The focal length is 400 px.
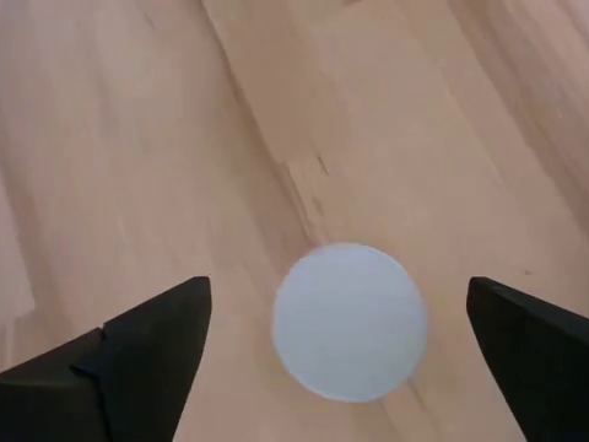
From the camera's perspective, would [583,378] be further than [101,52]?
No

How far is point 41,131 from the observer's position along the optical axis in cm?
22.1

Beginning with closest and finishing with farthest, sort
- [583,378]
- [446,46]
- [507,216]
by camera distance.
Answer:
[583,378] < [507,216] < [446,46]

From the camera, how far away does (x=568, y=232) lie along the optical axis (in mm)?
171

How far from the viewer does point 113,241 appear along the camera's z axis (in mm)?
201

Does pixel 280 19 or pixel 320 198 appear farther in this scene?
pixel 280 19

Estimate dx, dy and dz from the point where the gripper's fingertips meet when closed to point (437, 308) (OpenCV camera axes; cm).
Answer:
(5.0, 2.0, 6.4)

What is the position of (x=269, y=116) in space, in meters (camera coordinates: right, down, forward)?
(-0.013, -0.054, 0.204)

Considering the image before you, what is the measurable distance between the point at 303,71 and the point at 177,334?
0.530ft

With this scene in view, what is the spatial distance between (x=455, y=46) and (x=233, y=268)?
15.6cm

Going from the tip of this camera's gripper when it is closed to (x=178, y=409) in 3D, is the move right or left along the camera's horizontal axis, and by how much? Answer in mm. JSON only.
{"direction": "left", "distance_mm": 39}

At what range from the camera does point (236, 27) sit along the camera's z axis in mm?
218

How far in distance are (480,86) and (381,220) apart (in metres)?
0.083

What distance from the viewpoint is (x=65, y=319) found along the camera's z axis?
19.6 cm

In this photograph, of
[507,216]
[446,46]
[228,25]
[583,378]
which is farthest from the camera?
[228,25]

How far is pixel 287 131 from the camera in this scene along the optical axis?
7.89 inches

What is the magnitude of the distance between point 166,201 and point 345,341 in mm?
128

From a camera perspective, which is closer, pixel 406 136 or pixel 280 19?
pixel 406 136

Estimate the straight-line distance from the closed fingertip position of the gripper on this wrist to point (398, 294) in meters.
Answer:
0.016

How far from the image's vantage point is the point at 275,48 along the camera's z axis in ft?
0.694

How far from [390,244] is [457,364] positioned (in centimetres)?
5.8

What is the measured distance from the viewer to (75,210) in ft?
0.683

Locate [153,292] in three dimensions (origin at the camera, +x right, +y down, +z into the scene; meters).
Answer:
(-0.068, 0.035, 0.193)

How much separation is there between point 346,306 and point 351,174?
0.092m

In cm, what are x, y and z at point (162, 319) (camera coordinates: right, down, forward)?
(-2.6, 1.9, 7.8)

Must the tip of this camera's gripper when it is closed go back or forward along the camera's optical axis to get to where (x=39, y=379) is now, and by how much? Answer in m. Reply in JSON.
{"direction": "back", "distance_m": 0.053}

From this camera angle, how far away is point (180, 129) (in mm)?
209
